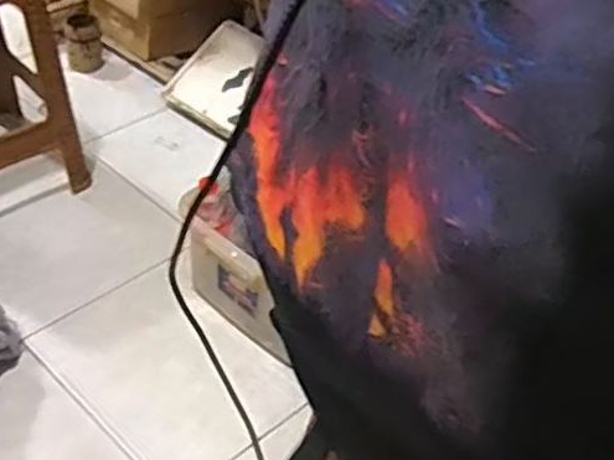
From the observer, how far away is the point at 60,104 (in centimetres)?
142.0

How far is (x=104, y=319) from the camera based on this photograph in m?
1.29

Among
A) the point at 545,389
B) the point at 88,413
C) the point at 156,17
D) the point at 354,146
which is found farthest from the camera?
the point at 156,17

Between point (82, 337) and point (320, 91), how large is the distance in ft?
3.27

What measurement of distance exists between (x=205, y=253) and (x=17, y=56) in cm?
72.7

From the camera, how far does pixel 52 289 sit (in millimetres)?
1304

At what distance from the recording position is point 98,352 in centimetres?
122.6

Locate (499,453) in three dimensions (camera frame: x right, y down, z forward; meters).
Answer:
(0.103, 0.122, 0.424)

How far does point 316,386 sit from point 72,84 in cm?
155.5

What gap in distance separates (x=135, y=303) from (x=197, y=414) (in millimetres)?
286

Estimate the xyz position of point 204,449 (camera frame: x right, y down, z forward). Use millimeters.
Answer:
(-148, 316, 1078)

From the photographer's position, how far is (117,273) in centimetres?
137.7

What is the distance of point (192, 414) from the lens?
1.13m

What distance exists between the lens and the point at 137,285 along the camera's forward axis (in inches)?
53.49

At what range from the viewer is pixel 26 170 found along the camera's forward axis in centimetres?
146.6

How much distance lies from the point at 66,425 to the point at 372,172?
90.2 centimetres

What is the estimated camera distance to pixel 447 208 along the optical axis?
0.29m

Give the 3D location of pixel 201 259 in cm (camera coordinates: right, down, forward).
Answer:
(-17.1, 5.0, 123.6)

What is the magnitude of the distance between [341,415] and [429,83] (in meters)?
0.26

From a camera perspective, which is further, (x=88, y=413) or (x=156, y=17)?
(x=156, y=17)

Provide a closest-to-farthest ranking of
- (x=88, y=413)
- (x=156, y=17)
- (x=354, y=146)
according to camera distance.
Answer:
(x=354, y=146), (x=88, y=413), (x=156, y=17)

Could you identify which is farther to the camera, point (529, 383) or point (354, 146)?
point (529, 383)
